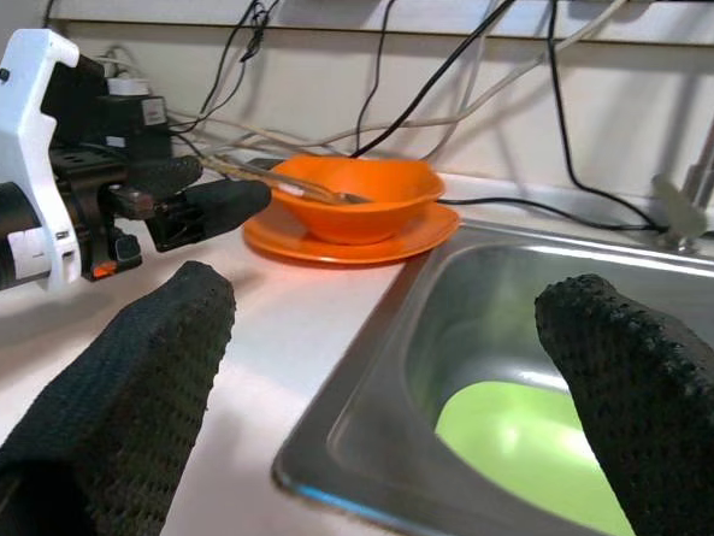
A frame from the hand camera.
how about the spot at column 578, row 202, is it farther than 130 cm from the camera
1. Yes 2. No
2. No
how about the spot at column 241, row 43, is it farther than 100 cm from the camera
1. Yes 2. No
2. No
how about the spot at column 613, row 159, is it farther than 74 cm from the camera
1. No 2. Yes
1. No
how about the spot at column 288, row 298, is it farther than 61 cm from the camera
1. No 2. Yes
1. No
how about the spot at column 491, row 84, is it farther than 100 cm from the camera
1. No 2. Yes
1. No
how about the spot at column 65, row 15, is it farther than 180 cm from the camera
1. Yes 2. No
2. No
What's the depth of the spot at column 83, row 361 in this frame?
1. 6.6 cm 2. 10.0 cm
1. 6.6 cm
